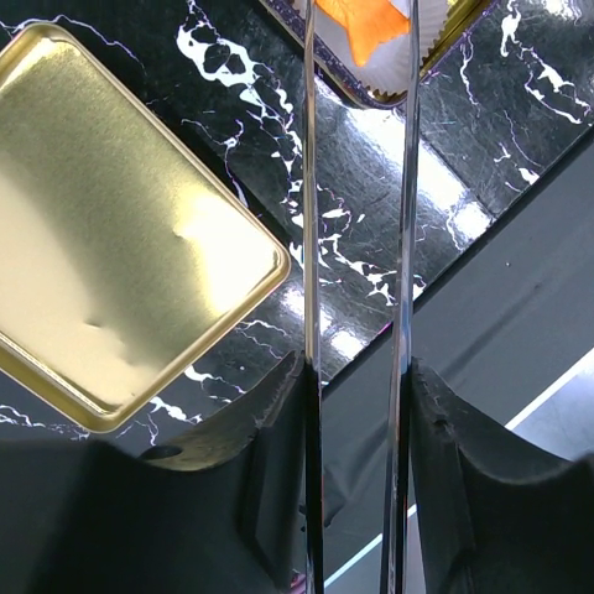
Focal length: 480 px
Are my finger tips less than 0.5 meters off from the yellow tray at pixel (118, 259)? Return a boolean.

True

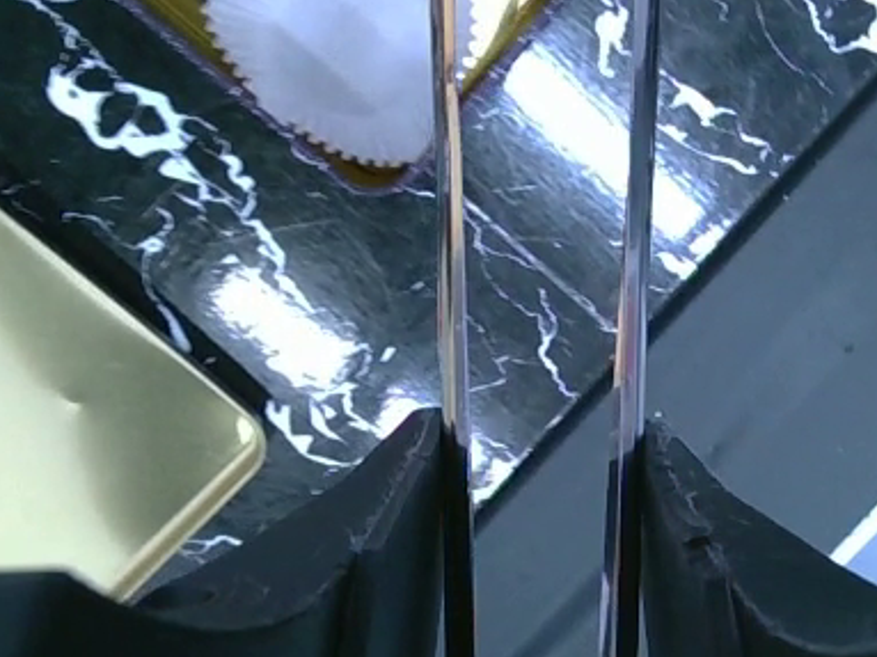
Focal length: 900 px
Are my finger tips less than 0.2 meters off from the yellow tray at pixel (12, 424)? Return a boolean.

False

